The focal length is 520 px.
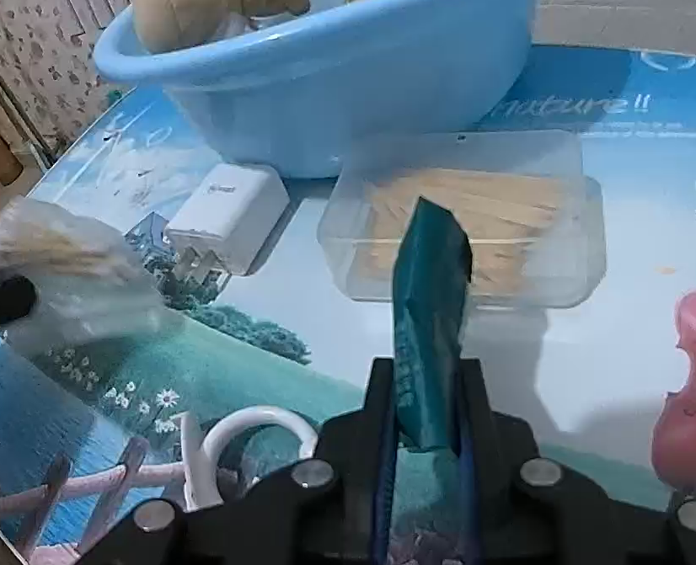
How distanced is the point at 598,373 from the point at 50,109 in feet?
5.822

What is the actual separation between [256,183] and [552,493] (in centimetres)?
18.1

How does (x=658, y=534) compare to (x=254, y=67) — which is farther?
(x=254, y=67)

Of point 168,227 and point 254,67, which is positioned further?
point 168,227

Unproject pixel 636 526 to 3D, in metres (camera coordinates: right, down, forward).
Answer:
(0.043, 0.039, 0.065)

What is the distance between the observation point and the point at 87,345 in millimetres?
227

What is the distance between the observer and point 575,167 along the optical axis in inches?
7.46

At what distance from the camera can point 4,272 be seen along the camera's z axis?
7.38 inches

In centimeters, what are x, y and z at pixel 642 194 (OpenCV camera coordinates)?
(11.8, -3.5, 18.3)

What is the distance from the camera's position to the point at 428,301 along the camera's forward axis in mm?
112

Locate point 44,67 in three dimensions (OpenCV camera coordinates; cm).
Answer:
(-94.4, -60.7, 127.0)

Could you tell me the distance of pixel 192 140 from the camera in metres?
0.320

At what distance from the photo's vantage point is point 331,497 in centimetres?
7.9

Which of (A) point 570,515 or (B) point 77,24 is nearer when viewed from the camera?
(A) point 570,515

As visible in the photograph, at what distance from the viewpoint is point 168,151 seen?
323 mm

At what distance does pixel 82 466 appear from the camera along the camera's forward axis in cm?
18.4

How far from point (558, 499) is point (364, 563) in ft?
0.101

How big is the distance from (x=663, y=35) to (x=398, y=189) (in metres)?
0.655

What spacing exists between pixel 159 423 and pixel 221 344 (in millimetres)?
41

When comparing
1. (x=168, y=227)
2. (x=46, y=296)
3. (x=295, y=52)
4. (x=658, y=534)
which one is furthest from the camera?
(x=168, y=227)

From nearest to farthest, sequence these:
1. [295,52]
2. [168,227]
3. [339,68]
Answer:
[295,52] < [339,68] < [168,227]

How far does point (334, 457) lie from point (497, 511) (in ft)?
0.098

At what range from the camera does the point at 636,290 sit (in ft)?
0.521
